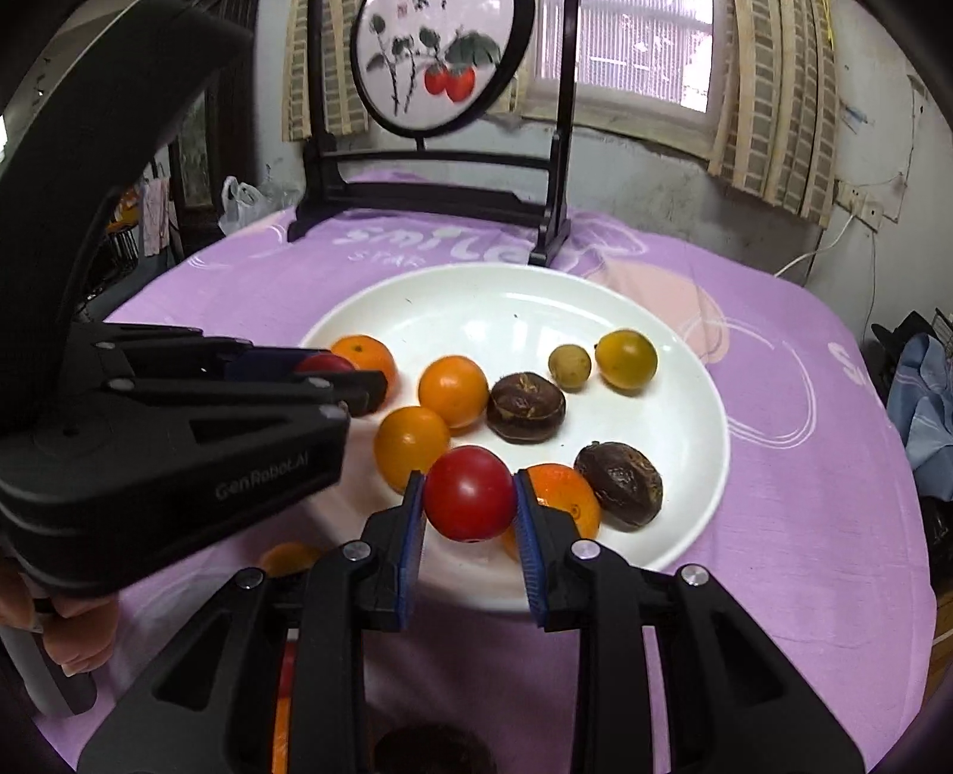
(1) As a diptych made by cutting this image in two, which panel omits the dark brown fruit at x=620, y=474, left or right?
Solution: left
(2) With col = int(2 * x / width), which index would the dark brown fruit at x=620, y=474 get, column 1 or column 0?
Solution: column 1
(3) Sorting objects by depth in ascending order, with depth measured from the camera, which comes last, the orange at x=451, y=388 or the small red tomato at x=468, y=487?
Solution: the orange
(4) Would the lens need a shorter focus distance for the orange at x=451, y=388 than for the small red tomato at x=468, y=487?
Solution: no
